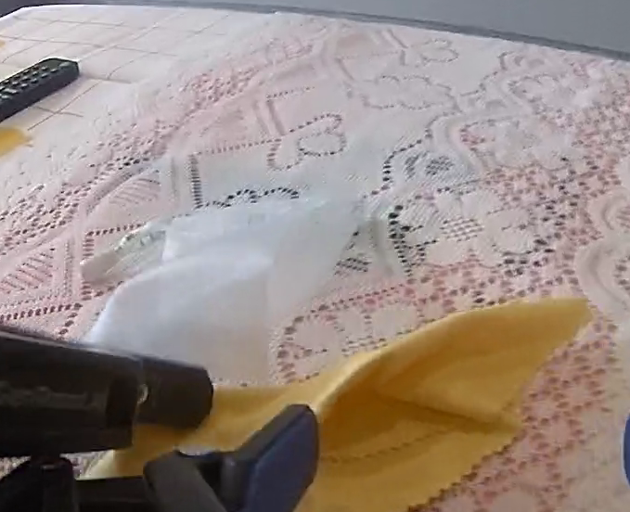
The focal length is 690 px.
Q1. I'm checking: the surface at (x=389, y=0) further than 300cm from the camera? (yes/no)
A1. no

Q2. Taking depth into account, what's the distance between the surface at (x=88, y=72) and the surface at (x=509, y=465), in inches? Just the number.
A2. 15.4

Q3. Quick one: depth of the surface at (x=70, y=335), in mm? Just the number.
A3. 239

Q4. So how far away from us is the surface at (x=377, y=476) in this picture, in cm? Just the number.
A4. 17.3

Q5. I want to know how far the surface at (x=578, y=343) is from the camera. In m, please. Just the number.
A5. 0.206

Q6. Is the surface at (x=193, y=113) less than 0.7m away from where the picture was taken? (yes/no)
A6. yes

